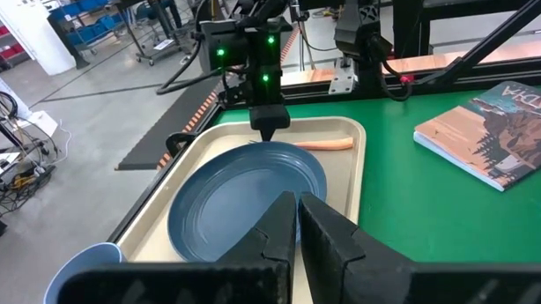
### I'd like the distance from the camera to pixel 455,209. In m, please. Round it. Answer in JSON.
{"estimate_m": 0.39}

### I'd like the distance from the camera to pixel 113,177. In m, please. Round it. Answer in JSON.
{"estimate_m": 2.50}

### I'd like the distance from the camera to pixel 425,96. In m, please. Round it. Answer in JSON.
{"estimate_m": 0.62}

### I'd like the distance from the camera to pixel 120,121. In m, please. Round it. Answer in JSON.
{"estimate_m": 3.42}

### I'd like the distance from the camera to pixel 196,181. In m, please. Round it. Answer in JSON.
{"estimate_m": 0.52}

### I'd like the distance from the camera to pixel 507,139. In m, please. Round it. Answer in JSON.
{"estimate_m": 0.45}

